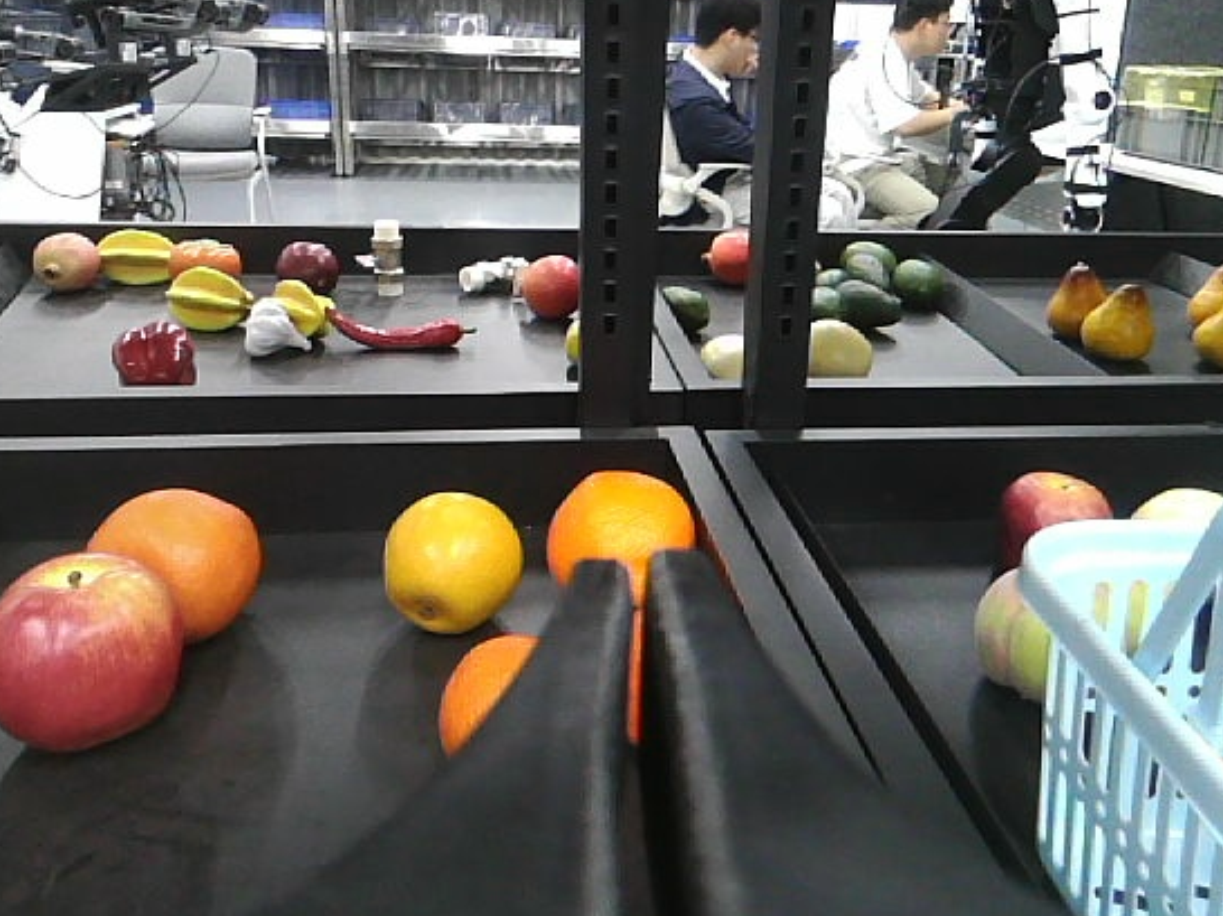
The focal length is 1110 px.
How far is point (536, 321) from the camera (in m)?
1.36
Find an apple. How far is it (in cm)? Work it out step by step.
Position in the image: (79, 639)
Opposite edges: (47, 560), (108, 740)
Apparent size = √((108 - 47)² + (740 - 560)²) = 190 px
Actual size ≈ 9.5 cm
Distance from the camera = focal length · actual size / apparent size = 1110 · 9.5 / 190 = 55.5 cm
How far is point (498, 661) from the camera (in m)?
0.53
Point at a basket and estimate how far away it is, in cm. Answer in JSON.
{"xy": [1210, 780], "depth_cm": 33.5}
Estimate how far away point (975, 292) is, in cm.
141.0
